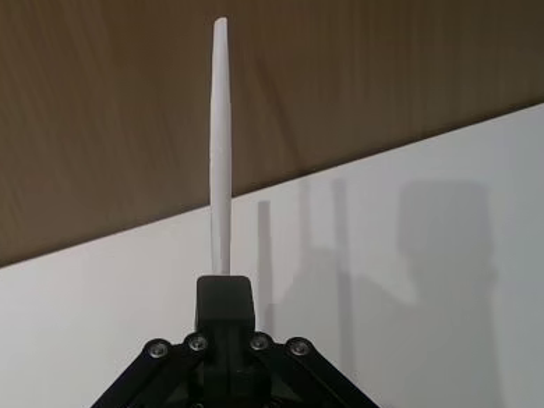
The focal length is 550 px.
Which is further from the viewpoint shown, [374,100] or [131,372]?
[374,100]

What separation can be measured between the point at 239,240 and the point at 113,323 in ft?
0.323

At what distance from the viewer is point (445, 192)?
0.385m

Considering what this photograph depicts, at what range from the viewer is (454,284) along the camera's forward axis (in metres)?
0.319

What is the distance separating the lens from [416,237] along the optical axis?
0.353 m

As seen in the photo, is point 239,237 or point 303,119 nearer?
point 239,237

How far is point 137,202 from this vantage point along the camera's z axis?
15.11 inches

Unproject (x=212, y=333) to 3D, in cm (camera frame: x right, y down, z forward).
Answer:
(-1.7, 3.7, 15.6)

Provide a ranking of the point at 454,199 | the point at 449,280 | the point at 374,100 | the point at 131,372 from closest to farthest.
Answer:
1. the point at 131,372
2. the point at 449,280
3. the point at 454,199
4. the point at 374,100

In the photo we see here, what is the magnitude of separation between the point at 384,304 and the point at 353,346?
3.3 cm

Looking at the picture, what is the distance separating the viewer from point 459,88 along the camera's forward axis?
43.4 cm

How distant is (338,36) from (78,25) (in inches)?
6.73

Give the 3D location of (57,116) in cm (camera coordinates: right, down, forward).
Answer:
(-13.5, -5.5, 33.0)

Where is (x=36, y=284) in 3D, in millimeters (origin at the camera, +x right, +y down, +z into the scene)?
(-156, 54, 353)

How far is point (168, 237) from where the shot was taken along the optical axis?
0.378m

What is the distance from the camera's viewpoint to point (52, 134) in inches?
13.20

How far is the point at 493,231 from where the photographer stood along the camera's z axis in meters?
0.349

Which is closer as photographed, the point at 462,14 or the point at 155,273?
the point at 155,273

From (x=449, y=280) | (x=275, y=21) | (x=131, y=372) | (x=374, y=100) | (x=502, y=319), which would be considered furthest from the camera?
(x=374, y=100)

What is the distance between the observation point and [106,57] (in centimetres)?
32.2

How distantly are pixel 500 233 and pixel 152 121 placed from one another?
0.741 ft

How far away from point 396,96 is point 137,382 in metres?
0.329

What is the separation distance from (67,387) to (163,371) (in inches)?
6.86
